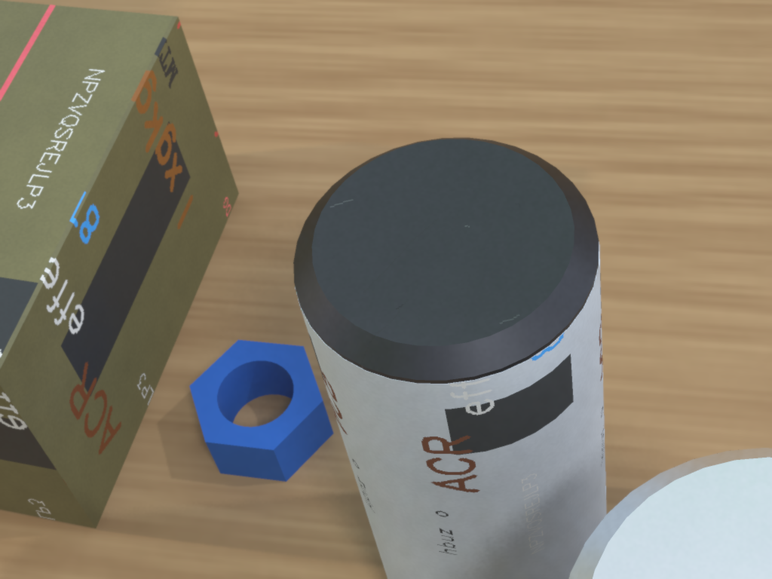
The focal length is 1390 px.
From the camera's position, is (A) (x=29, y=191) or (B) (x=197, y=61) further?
(B) (x=197, y=61)

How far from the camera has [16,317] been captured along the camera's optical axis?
12.46 inches

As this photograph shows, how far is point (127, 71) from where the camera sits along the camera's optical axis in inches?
14.19

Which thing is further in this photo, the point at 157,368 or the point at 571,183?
the point at 157,368

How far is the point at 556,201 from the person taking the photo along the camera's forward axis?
0.238 metres

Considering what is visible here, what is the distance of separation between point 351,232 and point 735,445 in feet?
0.517

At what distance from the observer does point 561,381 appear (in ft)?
0.780

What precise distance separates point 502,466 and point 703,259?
163 millimetres

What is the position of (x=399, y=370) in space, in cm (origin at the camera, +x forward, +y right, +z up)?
(22.6, 0.2, -1.3)

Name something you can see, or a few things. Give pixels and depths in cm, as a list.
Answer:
- can (462, 356): 22.4 cm

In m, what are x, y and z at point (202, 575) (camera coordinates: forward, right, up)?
(0.355, -0.047, -0.073)

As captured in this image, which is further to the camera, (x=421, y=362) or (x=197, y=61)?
(x=197, y=61)

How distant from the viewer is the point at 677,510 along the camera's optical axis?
0.214 metres

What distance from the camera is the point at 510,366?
0.225 meters

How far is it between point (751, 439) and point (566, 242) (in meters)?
0.146

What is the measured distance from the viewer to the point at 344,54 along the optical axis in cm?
46.1

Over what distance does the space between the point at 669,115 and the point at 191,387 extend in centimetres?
16.9

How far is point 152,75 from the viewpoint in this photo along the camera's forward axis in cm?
36.2
